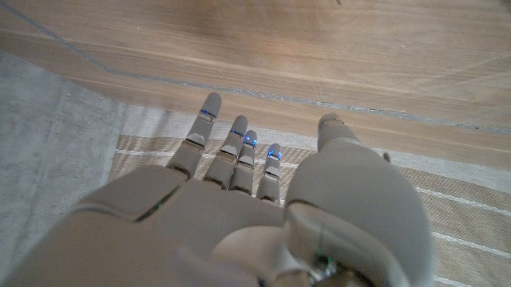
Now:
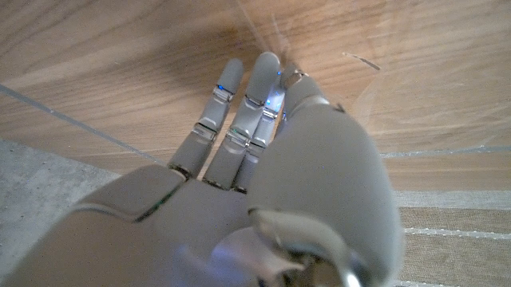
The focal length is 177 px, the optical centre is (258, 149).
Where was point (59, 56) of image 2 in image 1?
out of view
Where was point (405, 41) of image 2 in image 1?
out of view
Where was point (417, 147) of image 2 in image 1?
[358, 103]
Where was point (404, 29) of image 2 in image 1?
out of view
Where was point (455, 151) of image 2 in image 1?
[385, 113]
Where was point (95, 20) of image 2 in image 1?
out of view
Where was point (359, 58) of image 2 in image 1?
out of view
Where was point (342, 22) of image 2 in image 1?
out of view
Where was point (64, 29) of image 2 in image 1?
out of view
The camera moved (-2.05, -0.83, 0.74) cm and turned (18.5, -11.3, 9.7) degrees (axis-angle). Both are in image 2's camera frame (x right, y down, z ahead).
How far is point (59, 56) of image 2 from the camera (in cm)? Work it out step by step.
In image 1: out of view, so can't triangulate
Estimated depth ~ 14.9 cm
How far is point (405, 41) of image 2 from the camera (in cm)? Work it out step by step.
In image 1: out of view, so can't triangulate
Estimated depth ~ 12.2 cm
